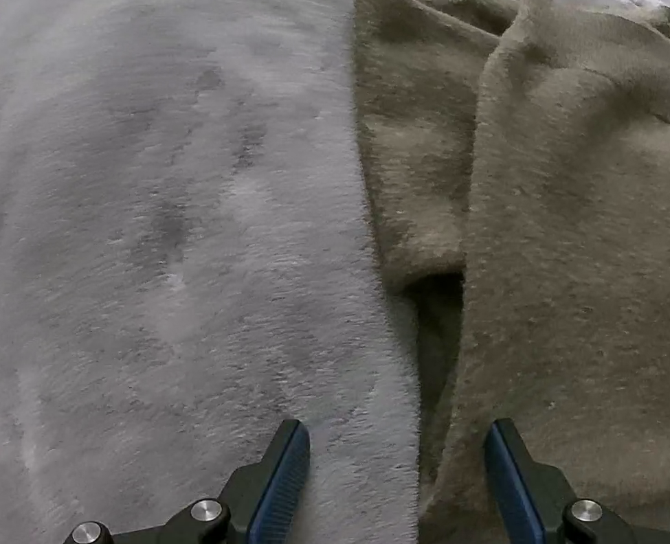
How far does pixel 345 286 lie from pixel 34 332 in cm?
11.7

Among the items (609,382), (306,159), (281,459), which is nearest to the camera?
(281,459)

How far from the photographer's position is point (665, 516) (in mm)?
109

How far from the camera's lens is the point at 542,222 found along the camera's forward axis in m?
0.137

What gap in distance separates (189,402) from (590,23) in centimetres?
28.2

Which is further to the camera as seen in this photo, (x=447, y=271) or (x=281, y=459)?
(x=447, y=271)

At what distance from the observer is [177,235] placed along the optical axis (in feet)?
0.458

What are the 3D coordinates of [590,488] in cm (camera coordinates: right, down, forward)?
(8.3, 7.0, 10.8)

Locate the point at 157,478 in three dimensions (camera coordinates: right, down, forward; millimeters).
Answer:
(-56, 60, 110)

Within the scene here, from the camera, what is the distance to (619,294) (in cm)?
12.6

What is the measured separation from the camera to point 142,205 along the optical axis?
144mm

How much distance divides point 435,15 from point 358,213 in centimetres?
12.3

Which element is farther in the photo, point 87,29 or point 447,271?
point 87,29

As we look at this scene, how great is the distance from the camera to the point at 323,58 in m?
0.174

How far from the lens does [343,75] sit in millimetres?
173

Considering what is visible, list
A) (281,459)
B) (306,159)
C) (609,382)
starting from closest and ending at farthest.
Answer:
(281,459), (609,382), (306,159)

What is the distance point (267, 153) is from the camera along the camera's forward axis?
15.5cm

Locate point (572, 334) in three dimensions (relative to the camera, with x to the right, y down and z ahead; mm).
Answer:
(78, 20, 124)

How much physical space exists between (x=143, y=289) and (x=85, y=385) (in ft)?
0.124

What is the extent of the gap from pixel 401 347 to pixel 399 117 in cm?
9.4

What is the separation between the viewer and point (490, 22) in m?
0.199

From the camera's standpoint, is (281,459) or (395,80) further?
(395,80)

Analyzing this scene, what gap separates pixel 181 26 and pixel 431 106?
5.07 inches
